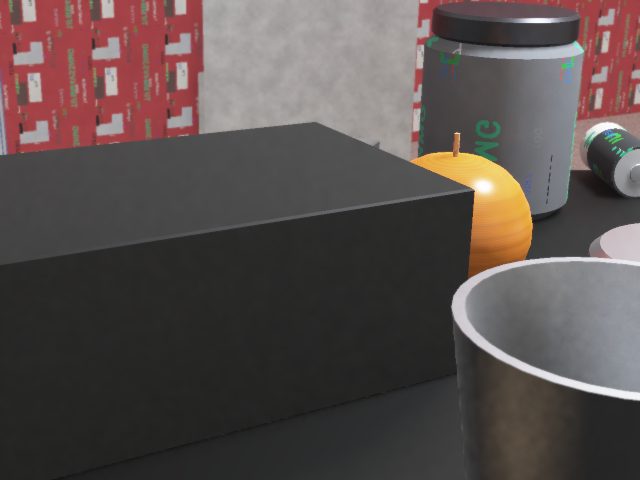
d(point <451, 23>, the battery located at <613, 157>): 5.5in.
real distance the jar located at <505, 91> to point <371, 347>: 8.6in.
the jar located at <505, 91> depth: 20.4in.
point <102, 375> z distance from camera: 11.9in.
